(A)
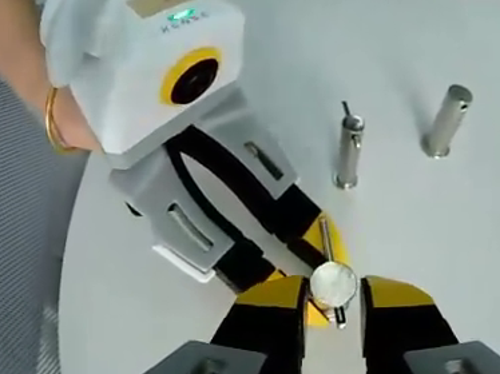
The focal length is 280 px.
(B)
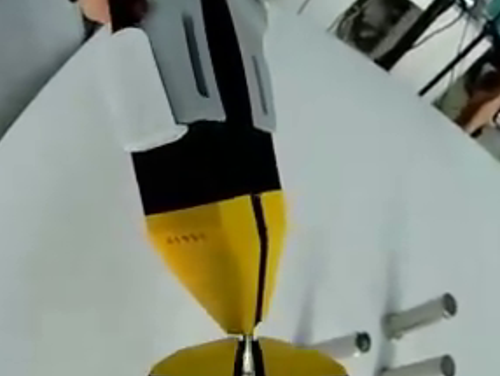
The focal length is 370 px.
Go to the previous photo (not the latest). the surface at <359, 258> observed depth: 170 millimeters
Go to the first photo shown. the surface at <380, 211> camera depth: 182 millimeters
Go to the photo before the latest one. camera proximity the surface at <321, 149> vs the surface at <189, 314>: the surface at <189, 314>
